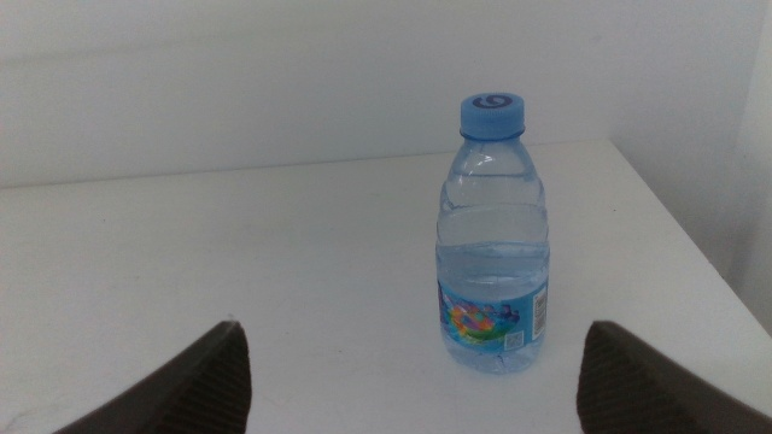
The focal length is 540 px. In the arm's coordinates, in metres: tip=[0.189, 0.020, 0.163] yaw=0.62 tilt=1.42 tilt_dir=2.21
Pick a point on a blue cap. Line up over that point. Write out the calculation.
Blue cap: at (492, 118)
Where the gripper would land: below the picture
Error right in the picture ≈ 0.041 m
Error up in the picture ≈ 0.154 m
Picture right, in the arm's axes = (cos(yaw), sin(yaw)) = (cos(0.62), sin(0.62)) = (0.814, 0.581)
Picture up, in the arm's axes = (-sin(yaw), cos(yaw)) = (-0.581, 0.814)
Move = error right * picture right + error up * picture up = 0.041 * (0.814, 0.581) + 0.154 * (-0.581, 0.814) = (-0.056, 0.149) m
Target = tip + move = (0.189, 0.020) + (-0.056, 0.149) = (0.133, 0.169) m
Length of the move = sqrt((-0.056)^2 + 0.149^2) = 0.159 m
Lined up before moving (within 0.02 m)? 0.159 >= 0.02, so no
